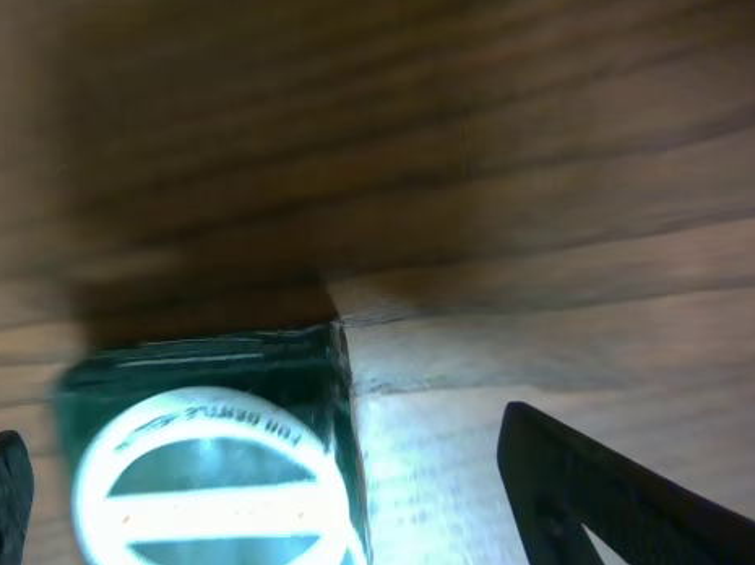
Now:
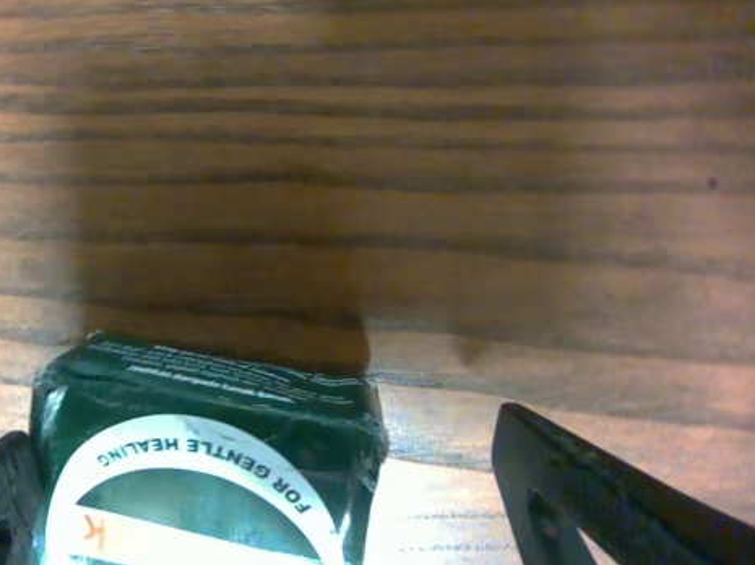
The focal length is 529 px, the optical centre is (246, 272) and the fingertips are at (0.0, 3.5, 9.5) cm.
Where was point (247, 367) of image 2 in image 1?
[223, 339]
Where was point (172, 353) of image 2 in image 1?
[159, 344]
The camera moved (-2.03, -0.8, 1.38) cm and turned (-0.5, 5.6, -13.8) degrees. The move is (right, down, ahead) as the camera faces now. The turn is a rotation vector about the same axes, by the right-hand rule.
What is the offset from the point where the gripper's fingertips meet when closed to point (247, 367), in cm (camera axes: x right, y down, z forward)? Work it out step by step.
Match in image 1: (223, 339)
Lens distortion: small
With the camera's turn undone = (223, 339) rotated by (0.5, -5.6, 13.8) degrees = (156, 321)
Disparity in x = 156 − 247 = -91 px
Pixels from centre = 156 − 246 = -90 px
Depth = (focal length × move right − pixels from centre × move ahead) / disparity = (529 × (-2.03) − (-90) × 1.38) / (-91) = (-1073.87 − (-124.2)) / (-91) = -949.67 / (-91) = 10.4 cm
Right of the camera = (x − centre x) × depth / focal length = (247 − 246) × 10.4 / 529 = 0.0 cm
Down from the camera = (y − centre y) × depth / focal length = (367 − 272) × 10.4 / 529 = 1.9 cm
Offset = (right, down, depth) − fingertips = (0.0, 1.9, 10.4) − (0.0, 3.5, 9.5) = (0.0, -1.6, 0.9) cm
If I closed now, would that point be between the fingertips? no
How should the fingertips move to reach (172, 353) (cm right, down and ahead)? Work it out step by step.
Match in image 1: (159, 344)
Lens distortion: small
With the camera's turn undone = (159, 344) rotated by (0.5, -5.6, 13.8) degrees = (91, 311)
Disparity in x = 91 − 172 = -81 px
Pixels from centre = 91 − 246 = -155 px
Depth = (focal length × move right − pixels from centre × move ahead) / disparity = (529 × (-2.03) − (-155) × 1.38) / (-81) = (-1073.87 − (-213.9)) / (-81) = -859.97 / (-81) = 10.6 cm
Right of the camera = (x − centre x) × depth / focal length = (172 − 246) × 10.6 / 529 = -1.5 cm
Down from the camera = (y − centre y) × depth / focal length = (353 − 272) × 10.6 / 529 = 1.6 cm
Offset = (right, down, depth) − fingertips = (-1.5, 1.6, 10.6) − (0.0, 3.5, 9.5) = (-1.5, -1.9, 1.1) cm
If I closed now, would that point be between the fingertips? no
